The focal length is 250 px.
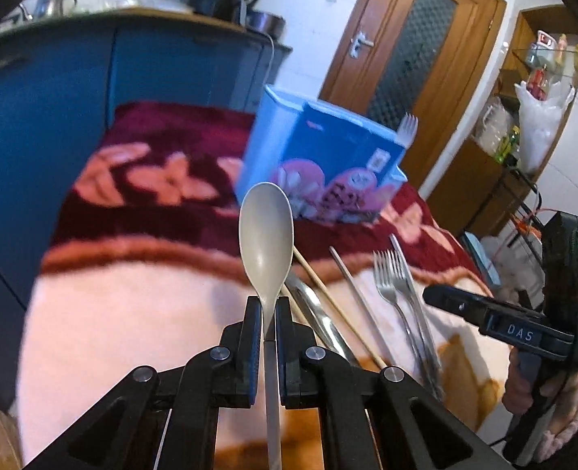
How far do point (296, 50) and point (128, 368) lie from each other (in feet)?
5.393

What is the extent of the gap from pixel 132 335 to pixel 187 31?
73.2 cm

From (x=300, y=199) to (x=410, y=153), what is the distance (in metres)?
1.480

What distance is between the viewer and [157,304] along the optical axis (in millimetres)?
144

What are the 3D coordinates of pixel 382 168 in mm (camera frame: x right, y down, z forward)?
(97, -68, 241)

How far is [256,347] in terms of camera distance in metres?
0.084

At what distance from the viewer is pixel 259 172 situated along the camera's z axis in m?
0.223

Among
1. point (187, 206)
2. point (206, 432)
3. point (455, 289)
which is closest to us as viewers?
point (206, 432)

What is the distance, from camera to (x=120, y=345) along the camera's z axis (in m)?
0.114

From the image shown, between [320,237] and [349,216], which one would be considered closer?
[320,237]

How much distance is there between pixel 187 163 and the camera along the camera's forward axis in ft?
0.881

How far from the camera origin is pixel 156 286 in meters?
0.152

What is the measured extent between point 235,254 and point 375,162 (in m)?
0.160

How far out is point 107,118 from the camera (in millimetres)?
410

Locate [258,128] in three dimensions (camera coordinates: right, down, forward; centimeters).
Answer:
(-2.7, -9.9, 21.8)

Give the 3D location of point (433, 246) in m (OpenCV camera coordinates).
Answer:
(0.221, 0.017, 0.337)

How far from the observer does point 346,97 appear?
4.325 ft

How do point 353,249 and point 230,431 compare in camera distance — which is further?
point 353,249

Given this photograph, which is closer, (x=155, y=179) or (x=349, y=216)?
(x=155, y=179)

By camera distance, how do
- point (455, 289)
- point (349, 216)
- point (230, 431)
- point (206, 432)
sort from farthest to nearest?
point (349, 216)
point (455, 289)
point (230, 431)
point (206, 432)

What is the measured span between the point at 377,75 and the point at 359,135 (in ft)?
4.520

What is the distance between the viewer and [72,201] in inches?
6.97
